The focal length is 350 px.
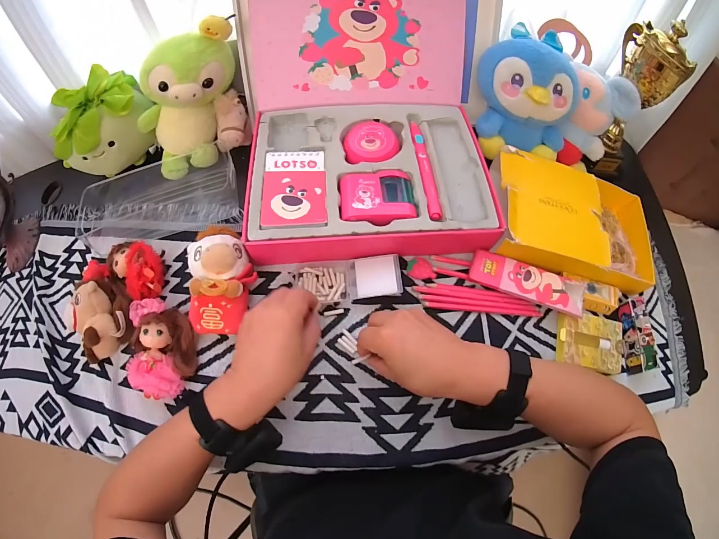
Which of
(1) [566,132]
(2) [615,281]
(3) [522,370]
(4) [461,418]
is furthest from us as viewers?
(1) [566,132]

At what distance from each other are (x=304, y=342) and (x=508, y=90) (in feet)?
1.400

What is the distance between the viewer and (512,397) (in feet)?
0.942

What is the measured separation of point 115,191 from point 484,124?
62.1 cm

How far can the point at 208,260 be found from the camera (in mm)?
368

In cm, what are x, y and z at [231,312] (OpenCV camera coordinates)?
(-14.9, 4.9, 38.0)

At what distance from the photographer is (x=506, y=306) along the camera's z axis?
428 mm

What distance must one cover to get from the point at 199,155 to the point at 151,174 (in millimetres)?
106

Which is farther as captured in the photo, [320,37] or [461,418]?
[320,37]

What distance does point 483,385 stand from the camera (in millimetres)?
293

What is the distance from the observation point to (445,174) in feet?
1.480

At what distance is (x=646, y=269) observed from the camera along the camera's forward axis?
1.343ft

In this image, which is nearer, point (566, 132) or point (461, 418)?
point (461, 418)

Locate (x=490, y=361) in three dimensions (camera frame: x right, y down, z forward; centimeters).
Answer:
(12.5, 8.6, 30.2)

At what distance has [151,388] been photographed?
0.330m

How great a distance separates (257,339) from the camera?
0.312 meters

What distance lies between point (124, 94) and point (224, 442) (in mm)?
485

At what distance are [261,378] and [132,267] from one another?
24.8cm

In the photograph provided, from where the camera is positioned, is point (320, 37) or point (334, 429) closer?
point (334, 429)

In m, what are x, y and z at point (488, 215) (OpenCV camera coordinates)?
(0.163, -0.069, 0.412)

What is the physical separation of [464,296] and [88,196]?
0.651 meters

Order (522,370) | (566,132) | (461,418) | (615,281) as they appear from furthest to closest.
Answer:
(566,132) → (615,281) → (461,418) → (522,370)

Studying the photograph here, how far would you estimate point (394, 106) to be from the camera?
0.480 metres
